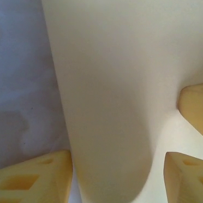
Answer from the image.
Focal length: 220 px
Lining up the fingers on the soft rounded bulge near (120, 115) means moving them 0.1 centimeters to the right and 1.9 centimeters up.
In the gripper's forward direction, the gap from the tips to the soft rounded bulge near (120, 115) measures 0.7 centimeters.
